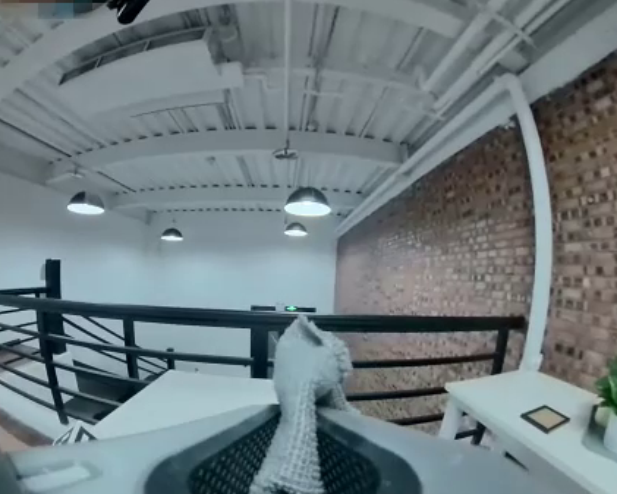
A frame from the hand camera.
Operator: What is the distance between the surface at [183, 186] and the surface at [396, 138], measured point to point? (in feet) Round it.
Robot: Approximately 14 ft
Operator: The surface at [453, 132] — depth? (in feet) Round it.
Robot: Approximately 6 ft
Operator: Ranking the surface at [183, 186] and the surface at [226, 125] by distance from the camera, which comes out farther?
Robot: The surface at [183, 186]
